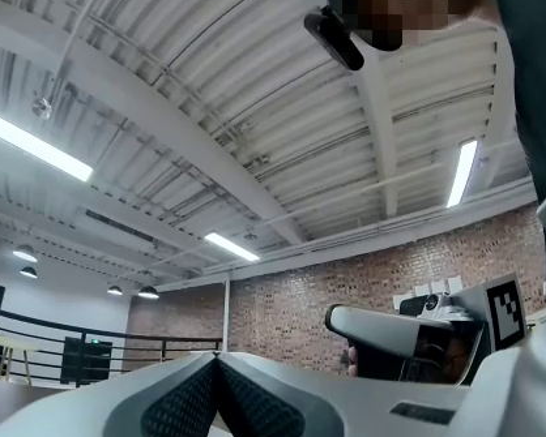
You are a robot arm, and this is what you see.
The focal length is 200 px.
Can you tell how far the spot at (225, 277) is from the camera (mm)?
The spot at (225, 277) sits 4611 millimetres from the camera.

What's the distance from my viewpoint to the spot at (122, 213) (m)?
The spot at (122, 213) has a depth from the camera of 2.513 metres.

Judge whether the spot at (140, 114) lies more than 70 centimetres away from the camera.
yes

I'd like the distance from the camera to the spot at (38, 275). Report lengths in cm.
The range from the camera to the spot at (38, 275) is 273.5 centimetres.

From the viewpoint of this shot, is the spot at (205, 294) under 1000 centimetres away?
yes

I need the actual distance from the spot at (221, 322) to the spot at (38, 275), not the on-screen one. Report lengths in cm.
The distance of the spot at (221, 322) from the spot at (38, 275) is about 528.1 centimetres.

